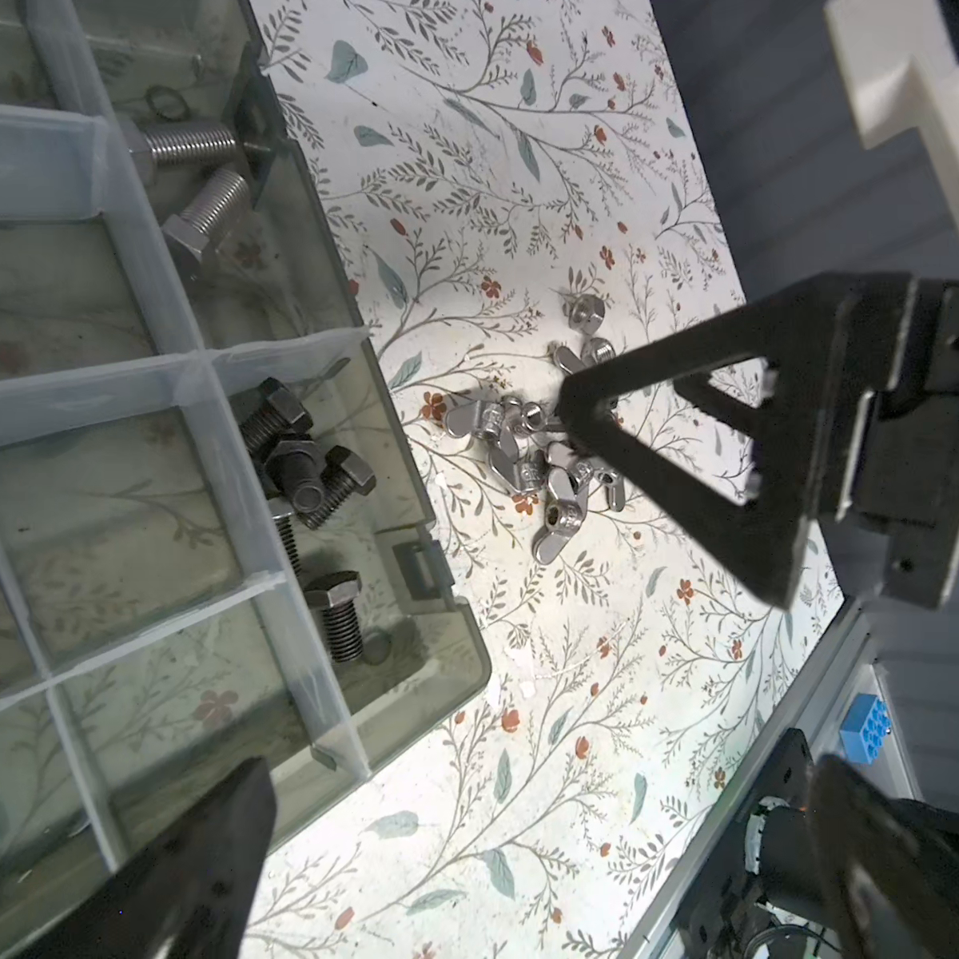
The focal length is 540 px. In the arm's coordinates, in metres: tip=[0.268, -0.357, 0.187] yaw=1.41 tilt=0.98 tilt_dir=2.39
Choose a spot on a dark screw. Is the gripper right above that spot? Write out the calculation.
Dark screw: pixel (280, 417)
Spot straight below the gripper: (267, 715)
Error right in the image ≈ -0.017 m, after correcting for the viewing angle (in raw pixels, the point is right of the landing spot)
Error up in the image ≈ 0.109 m
Image right, in the arm's axes = (cos(yaw), sin(yaw)) = (cos(1.41), sin(1.41)) = (0.160, 0.987)
Image up, in the arm's axes = (-sin(yaw), cos(yaw)) = (-0.987, 0.160)
Move = error right · image right + error up · image up = -0.017 · (0.160, 0.987) + 0.109 · (-0.987, 0.160) = (-0.110, 0.001) m
Target = tip + move = (0.268, -0.357) + (-0.110, 0.001) = (0.158, -0.356) m
Distance to move = √((-0.110)² + 0.001²) = 0.110 m
Lined up (within 0.02 m)? 0.110 ≥ 0.02, so no
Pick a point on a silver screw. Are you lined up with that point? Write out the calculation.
Silver screw: pixel (196, 228)
Spot straight below the gripper: (267, 715)
Error right in the image ≈ -0.057 m
Error up in the image ≈ 0.171 m
Image right, in the arm's axes = (cos(yaw), sin(yaw)) = (cos(1.41), sin(1.41)) = (0.160, 0.987)
Image up, in the arm's axes = (-sin(yaw), cos(yaw)) = (-0.987, 0.160)
Move = error right · image right + error up · image up = -0.057 · (0.160, 0.987) + 0.171 · (-0.987, 0.160) = (-0.178, -0.029) m
Target = tip + move = (0.268, -0.357) + (-0.178, -0.029) = (0.090, -0.386) m
Distance to move = √((-0.178)² + (-0.029)²) = 0.180 m
Lined up (within 0.02 m)? 0.180 ≥ 0.02, so no
